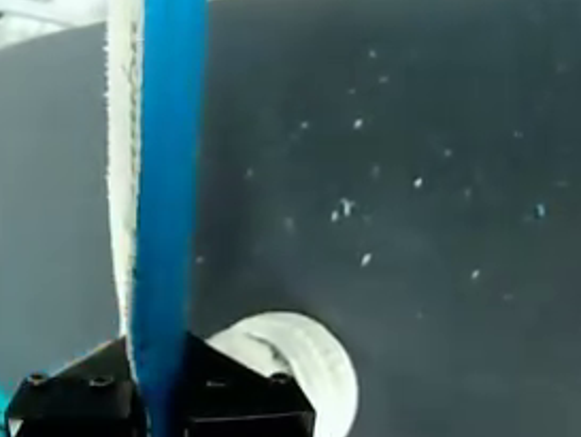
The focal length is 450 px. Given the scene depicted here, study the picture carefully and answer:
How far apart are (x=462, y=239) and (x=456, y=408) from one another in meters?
0.071

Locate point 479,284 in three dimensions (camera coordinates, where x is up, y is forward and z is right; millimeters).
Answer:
(-27, 172, 79)

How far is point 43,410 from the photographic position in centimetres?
6.5

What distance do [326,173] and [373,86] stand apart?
1.78 inches

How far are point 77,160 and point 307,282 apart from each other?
0.728ft

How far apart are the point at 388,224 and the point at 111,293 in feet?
0.685

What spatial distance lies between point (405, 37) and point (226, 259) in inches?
5.71

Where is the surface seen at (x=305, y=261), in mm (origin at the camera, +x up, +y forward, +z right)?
(-20, 217, 8)

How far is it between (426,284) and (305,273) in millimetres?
60

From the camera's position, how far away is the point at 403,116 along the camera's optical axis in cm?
18.7

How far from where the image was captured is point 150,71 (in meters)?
0.065

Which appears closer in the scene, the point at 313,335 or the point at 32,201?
the point at 313,335

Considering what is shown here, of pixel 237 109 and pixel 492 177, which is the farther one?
pixel 237 109

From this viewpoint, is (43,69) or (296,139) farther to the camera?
(43,69)

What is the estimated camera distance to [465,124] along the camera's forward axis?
173 mm

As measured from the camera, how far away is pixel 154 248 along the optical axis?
0.075 m

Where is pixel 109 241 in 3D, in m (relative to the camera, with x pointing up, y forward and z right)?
(-0.018, 0.303, -0.128)

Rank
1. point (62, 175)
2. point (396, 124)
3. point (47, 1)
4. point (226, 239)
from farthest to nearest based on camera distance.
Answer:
point (47, 1), point (62, 175), point (226, 239), point (396, 124)

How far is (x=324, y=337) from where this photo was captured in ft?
0.673

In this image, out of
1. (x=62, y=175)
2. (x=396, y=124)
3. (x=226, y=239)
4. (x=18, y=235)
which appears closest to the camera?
(x=396, y=124)

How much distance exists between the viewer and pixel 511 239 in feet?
0.540

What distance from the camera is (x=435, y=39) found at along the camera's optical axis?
0.577ft

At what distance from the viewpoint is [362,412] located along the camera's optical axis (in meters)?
0.201
